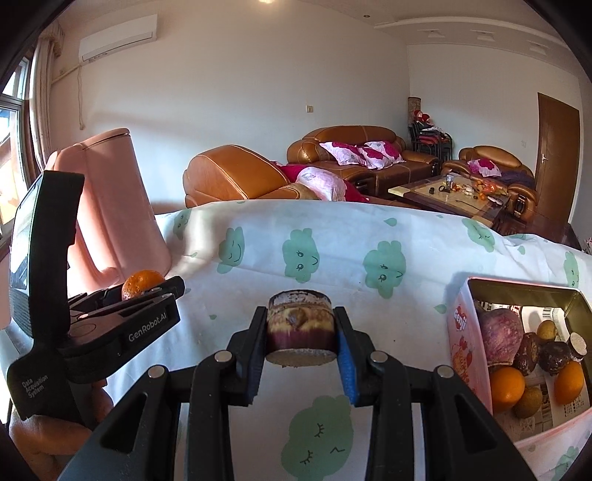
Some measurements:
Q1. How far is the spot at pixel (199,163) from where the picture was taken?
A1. 1.25 m.

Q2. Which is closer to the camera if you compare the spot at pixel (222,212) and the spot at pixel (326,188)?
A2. The spot at pixel (222,212).

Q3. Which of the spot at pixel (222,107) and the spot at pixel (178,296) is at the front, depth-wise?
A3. The spot at pixel (178,296).

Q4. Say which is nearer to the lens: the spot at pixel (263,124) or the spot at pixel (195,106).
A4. The spot at pixel (195,106).

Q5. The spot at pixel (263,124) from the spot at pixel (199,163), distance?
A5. 1.28 m.

